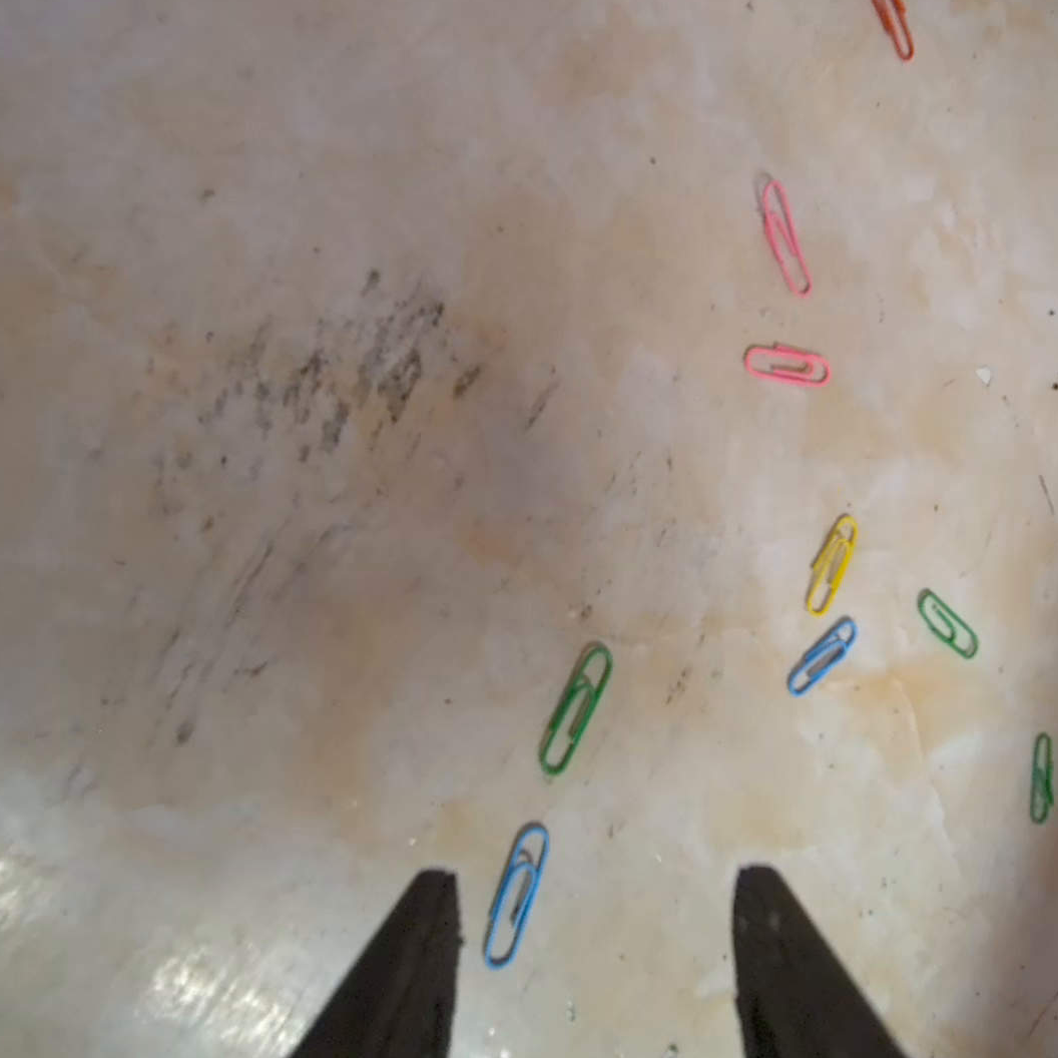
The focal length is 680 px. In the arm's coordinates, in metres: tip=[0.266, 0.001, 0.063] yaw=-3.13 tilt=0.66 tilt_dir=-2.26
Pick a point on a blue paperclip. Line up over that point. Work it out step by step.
Blue paperclip: at (516, 893)
Going straight down, the gripper lands at: (476, 782)
Offset right in the picture: about 0.009 m
Offset up in the picture: about -0.024 m
Picture right, in the arm's axes = (cos(yaw), sin(yaw)) = (cos(-3.13), sin(-3.13)) = (-1.000, -0.012)
Picture up, in the arm's axes = (-sin(yaw), cos(yaw)) = (0.012, -1.000)
Move = offset right * picture right + offset up * picture up = 0.009 * (-1.000, -0.012) + (-0.024) * (0.012, -1.000) = (-0.009, 0.024) m
New position = tip + move = (0.266, 0.001) + (-0.009, 0.024) = (0.257, 0.025) m
Distance to move = sqrt((-0.009)^2 + 0.024^2) = 0.026 m
Lined up already (within 0.02 m)? 0.026 >= 0.02, so no
